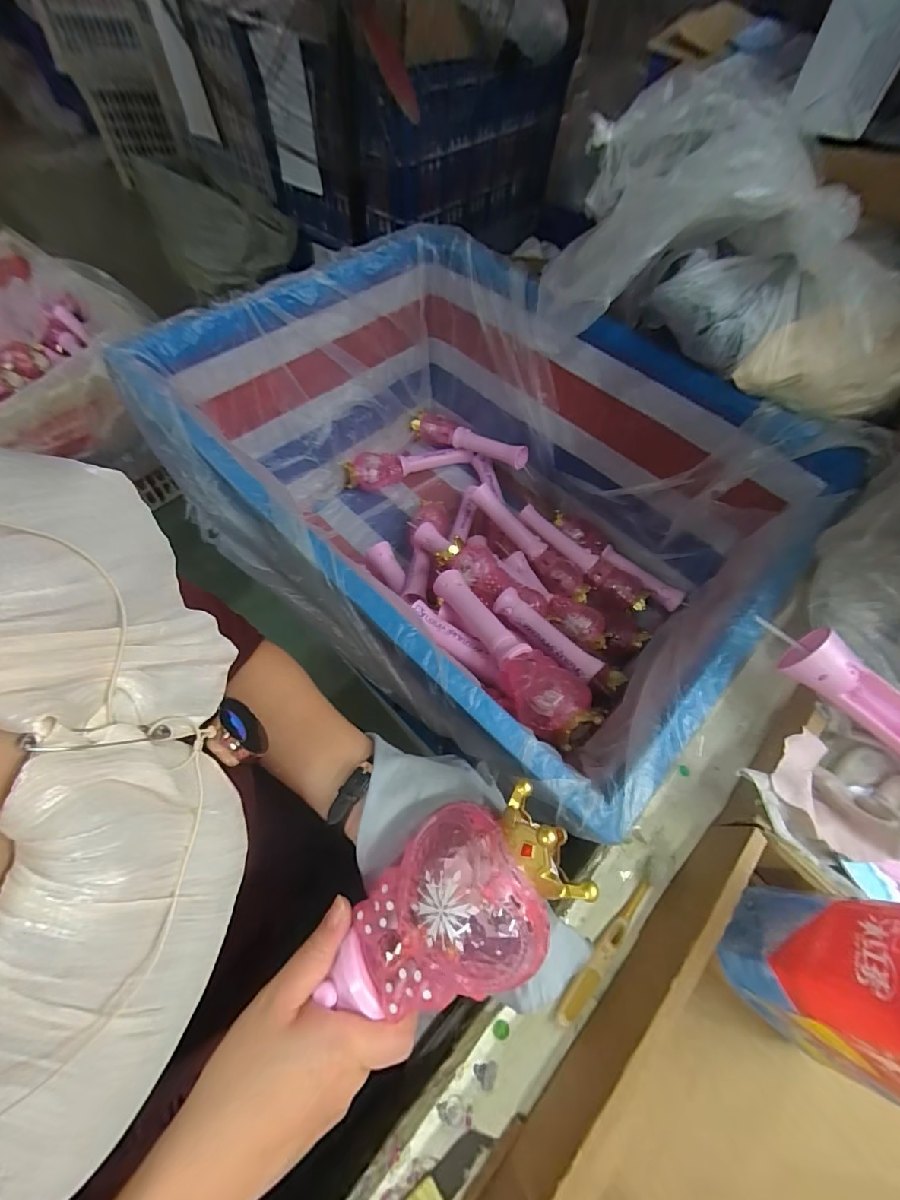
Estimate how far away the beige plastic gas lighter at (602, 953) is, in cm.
31.9
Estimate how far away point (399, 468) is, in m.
0.99
